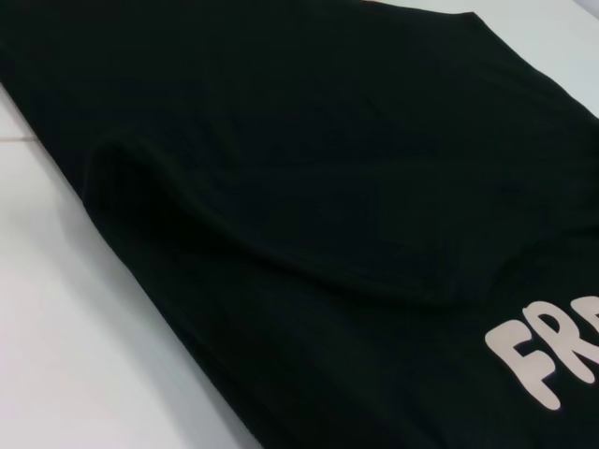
Of pixel (x=490, y=405) and pixel (x=498, y=166), the shallower in depth is pixel (x=490, y=405).
Ranking pixel (x=578, y=147) and pixel (x=347, y=238) by depth, the farther comes out as pixel (x=578, y=147).
Pixel (x=230, y=79) and pixel (x=230, y=184) differ in depth, and the closer of them is pixel (x=230, y=184).
Relative to the camera, pixel (x=486, y=419) sits at a depth of 24 cm.
